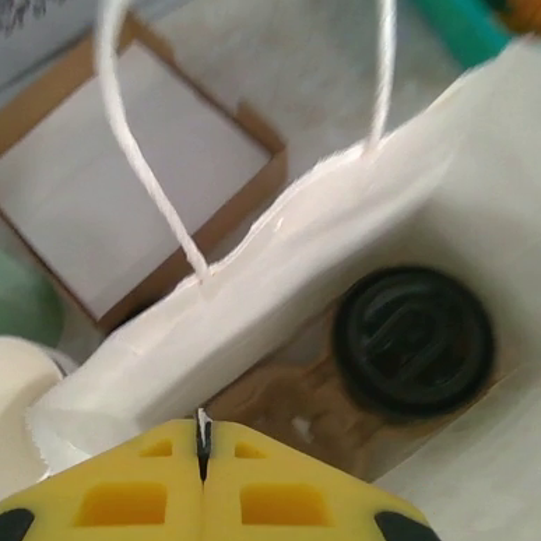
[INFO] the shallow brown box near [11, 123] z-depth: 19.6 inches
[INFO] the mint-green holder near [3, 295] z-depth: 14.6 inches
[INFO] the black lid near [413, 333] z-depth: 12.5 inches
[INFO] grip width for the black lid near [413, 333]: 3.5 inches
[INFO] the black lid near [413, 333]–the shallow brown box near [11, 123] distance: 15.0 inches
